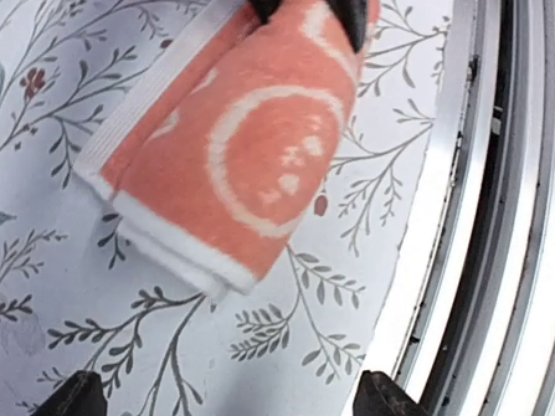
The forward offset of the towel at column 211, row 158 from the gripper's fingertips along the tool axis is 47 mm.
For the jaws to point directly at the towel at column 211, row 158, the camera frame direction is up.
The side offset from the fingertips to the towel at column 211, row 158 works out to 5 mm to the left.
